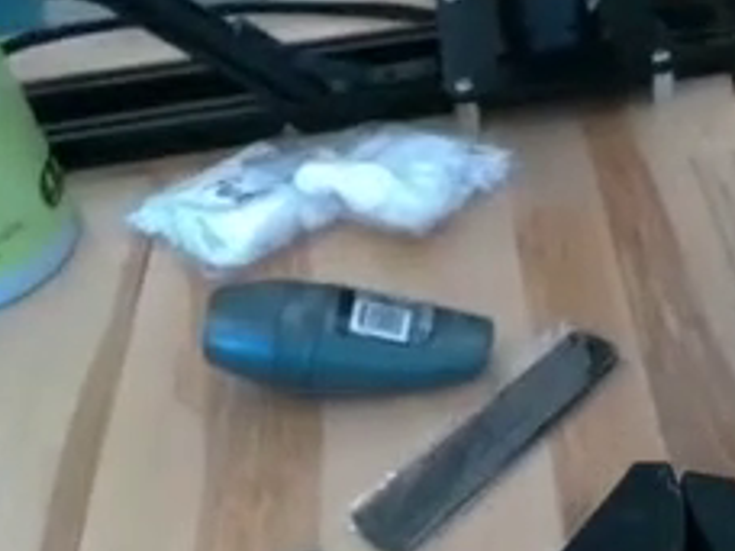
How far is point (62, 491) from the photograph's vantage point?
43.4 centimetres

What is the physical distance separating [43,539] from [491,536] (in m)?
0.170

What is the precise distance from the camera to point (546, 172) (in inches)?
20.96

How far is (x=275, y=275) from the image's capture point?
51.1 centimetres

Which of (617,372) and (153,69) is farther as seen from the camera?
(153,69)

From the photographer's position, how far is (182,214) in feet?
1.756

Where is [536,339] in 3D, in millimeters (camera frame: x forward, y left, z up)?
(441, -73, -27)

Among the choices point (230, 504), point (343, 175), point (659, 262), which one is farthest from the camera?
point (343, 175)

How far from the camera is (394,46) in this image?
626mm

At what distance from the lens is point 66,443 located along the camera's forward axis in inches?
17.91

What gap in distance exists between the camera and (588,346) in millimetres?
430

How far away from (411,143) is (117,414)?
0.611 ft

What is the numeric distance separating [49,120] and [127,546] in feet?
1.063

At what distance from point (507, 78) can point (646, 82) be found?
7.6cm

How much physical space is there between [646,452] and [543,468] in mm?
39

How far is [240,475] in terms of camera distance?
1.376ft

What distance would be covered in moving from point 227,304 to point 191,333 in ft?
0.212

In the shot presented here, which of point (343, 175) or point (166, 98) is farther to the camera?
point (166, 98)

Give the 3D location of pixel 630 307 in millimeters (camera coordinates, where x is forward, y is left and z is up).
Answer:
(443, -114, -14)

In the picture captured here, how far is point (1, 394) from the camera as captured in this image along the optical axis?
0.487 metres

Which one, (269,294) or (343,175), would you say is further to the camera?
(343,175)

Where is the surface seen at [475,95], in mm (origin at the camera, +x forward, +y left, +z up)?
(566, -59, 96)

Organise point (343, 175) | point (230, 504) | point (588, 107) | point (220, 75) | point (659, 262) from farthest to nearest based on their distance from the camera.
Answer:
point (220, 75) → point (588, 107) → point (343, 175) → point (659, 262) → point (230, 504)
